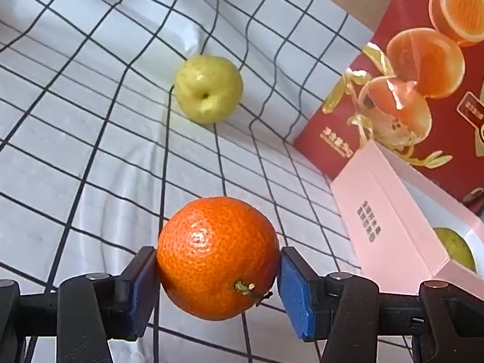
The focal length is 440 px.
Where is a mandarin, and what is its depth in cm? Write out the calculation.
Position in the image: (218, 249)
Opposite edges: (156, 258), (279, 258)
Span in the image = 279 - 156 = 123 px
Physical span: about 3.8 cm
Depth = focal length * physical span / span in the image = 440 * 3.8 / 123 = 13.6 cm
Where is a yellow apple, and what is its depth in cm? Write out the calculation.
Position in the image: (208, 83)
Opposite edges: (174, 90), (242, 90)
Span in the image = 242 - 174 = 68 px
Physical span: about 5.8 cm
Depth = focal length * physical span / span in the image = 440 * 5.8 / 68 = 37.5 cm
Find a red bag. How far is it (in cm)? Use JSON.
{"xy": [477, 49], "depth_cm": 39.8}
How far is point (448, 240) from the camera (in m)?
0.339
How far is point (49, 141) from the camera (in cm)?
23.5
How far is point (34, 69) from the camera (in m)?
0.295
